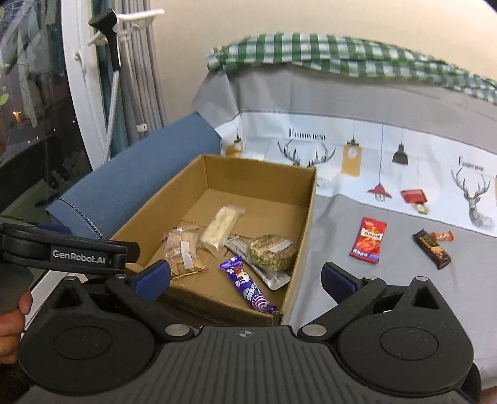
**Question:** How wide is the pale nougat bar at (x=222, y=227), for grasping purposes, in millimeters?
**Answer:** 46

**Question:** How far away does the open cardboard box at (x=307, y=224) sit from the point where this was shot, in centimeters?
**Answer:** 33.9

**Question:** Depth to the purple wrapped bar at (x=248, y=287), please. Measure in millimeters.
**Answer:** 336

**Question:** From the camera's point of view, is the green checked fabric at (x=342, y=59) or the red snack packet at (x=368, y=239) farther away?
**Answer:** green checked fabric

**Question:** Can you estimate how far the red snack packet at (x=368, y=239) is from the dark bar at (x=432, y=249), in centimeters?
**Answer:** 16.7

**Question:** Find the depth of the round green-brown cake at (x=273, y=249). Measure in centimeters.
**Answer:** 38.5

